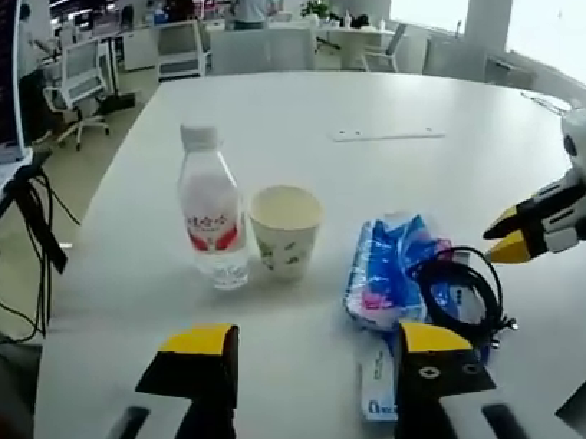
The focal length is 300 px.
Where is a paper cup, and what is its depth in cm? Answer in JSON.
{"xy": [286, 211], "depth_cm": 30.5}
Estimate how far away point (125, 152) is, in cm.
52.6
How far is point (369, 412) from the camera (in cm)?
18.3
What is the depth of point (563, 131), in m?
0.205
